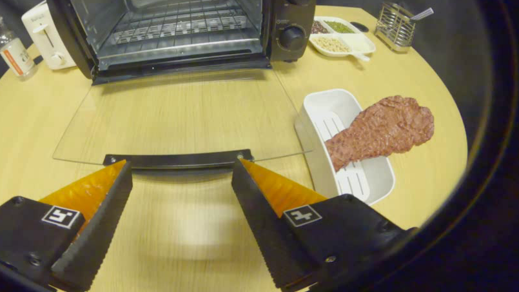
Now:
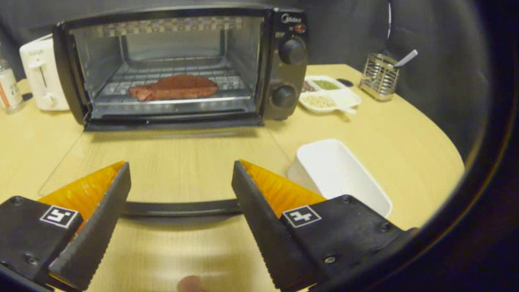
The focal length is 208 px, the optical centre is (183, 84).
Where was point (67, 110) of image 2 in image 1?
[75, 66]
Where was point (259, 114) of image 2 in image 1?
[266, 55]
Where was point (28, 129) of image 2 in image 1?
[41, 92]
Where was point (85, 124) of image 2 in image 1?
[93, 77]
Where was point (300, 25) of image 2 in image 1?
out of view
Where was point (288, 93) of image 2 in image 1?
[296, 34]
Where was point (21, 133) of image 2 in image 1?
[35, 97]
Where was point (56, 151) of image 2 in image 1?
[69, 108]
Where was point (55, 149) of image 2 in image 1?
[68, 106]
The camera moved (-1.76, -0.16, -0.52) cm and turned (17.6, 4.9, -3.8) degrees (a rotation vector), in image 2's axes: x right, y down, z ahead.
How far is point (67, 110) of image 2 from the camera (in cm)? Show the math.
Same point in image 1: (75, 66)
Lens distortion: too large to triangulate
Estimated depth ≈ 37.3 cm
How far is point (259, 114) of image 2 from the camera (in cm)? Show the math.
Same point in image 1: (266, 55)
Lens distortion: too large to triangulate
Estimated depth ≈ 29.1 cm
